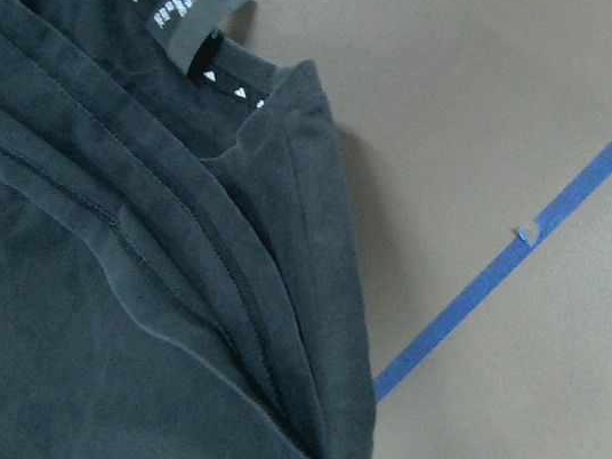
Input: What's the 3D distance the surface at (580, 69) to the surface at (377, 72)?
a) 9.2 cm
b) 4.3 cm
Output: a
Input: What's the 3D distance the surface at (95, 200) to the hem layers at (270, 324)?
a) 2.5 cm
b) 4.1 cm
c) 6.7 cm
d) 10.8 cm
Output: d
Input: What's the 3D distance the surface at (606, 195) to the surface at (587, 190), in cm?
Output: 0.9 cm.
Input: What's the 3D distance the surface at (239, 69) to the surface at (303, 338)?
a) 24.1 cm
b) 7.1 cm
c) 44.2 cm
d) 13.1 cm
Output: d
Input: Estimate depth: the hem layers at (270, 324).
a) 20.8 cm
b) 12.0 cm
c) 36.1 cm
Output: a
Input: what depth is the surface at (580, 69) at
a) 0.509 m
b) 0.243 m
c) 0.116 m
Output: b
